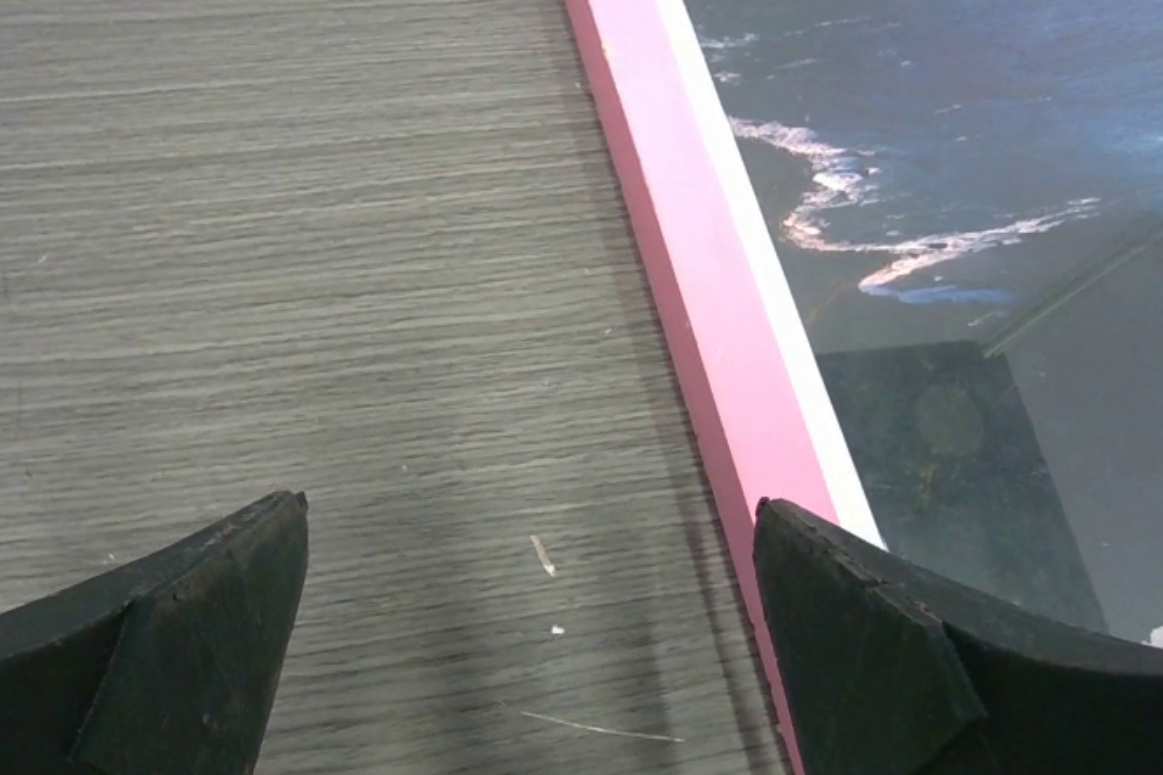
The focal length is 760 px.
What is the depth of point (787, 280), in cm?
21.0
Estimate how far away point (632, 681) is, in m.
0.173
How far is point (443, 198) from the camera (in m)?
0.217
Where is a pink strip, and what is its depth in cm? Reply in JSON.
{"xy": [752, 434], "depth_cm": 18.3}
